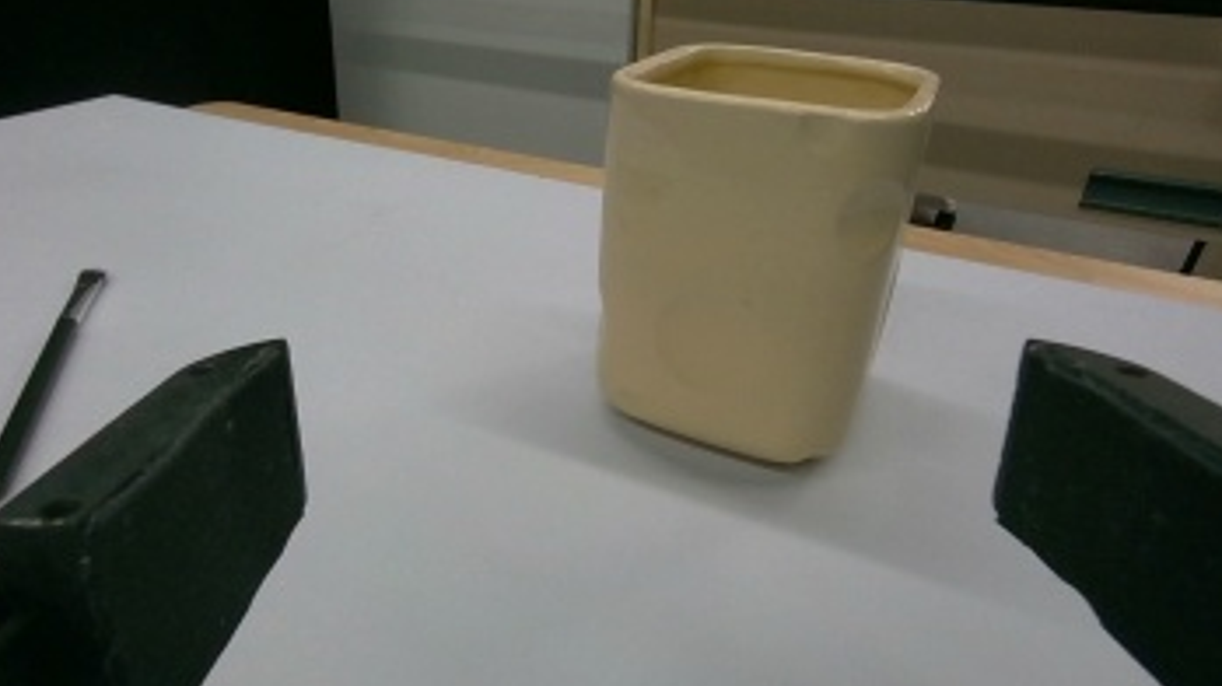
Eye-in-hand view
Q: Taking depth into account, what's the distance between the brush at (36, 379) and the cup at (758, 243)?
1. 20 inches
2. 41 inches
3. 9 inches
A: 3. 9 inches
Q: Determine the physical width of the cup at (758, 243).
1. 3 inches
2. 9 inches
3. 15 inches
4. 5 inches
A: 1. 3 inches
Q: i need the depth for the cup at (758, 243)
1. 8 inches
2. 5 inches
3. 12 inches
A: 1. 8 inches
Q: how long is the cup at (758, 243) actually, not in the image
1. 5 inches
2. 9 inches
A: 1. 5 inches
